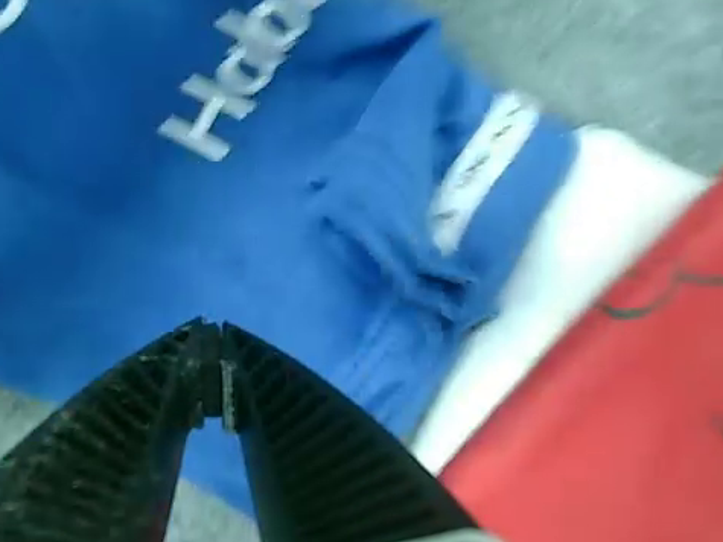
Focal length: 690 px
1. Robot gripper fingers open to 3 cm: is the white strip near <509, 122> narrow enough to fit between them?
yes
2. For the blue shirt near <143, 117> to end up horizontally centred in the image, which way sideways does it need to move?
right
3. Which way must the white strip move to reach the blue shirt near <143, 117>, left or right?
left
